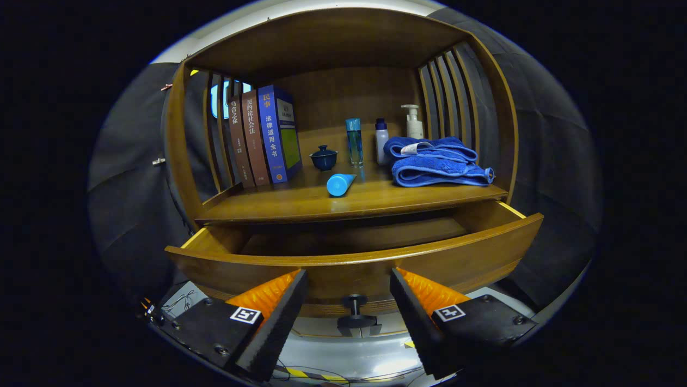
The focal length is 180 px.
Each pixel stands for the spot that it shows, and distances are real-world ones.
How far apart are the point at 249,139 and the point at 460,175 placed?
1.420 feet

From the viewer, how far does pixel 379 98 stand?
1.489ft

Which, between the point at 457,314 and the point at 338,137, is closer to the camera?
the point at 457,314

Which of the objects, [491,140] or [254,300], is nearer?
[254,300]

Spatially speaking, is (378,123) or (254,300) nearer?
(254,300)

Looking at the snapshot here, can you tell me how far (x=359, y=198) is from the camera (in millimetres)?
252

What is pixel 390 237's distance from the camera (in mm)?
294

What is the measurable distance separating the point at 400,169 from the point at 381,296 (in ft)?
0.659

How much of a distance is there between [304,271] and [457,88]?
1.603ft

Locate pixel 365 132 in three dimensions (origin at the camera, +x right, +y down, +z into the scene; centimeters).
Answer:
(6.4, -20.6, 49.7)

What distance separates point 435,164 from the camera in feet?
0.810

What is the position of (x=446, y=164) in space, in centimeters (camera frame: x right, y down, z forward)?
(15.9, -5.4, 24.3)

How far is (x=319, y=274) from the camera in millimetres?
136

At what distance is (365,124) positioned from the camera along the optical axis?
488 millimetres

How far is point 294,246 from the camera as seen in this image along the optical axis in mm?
298

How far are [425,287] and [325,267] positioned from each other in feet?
0.264

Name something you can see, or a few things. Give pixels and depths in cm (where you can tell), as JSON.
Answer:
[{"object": "outer brown book", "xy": [237, 141], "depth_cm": 34.9}, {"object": "blue book", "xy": [274, 134], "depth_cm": 36.1}, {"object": "drawer knob", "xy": [355, 304]}]

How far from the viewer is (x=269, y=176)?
39.7 cm
